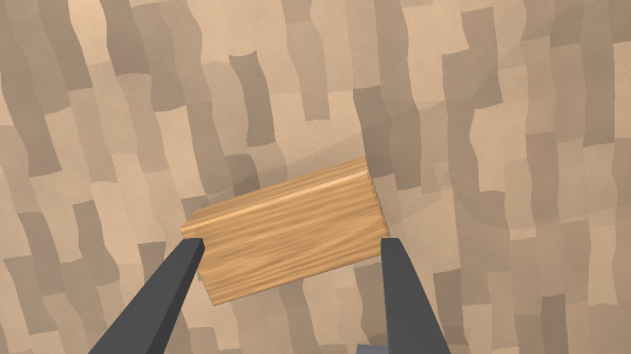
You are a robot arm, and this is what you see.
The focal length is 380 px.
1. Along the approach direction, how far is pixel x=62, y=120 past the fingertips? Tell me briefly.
Pixel x=62, y=120 lies ahead of the gripper tips, along the gripper axis, by 3.5cm.
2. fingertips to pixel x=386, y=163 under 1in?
no
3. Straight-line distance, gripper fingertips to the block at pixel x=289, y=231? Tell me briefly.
The block at pixel x=289, y=231 is located 0.5cm from the end effector's fingertips.
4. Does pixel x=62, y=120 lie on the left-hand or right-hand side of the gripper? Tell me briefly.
To grasp pixel x=62, y=120, the jaws have to slide left.
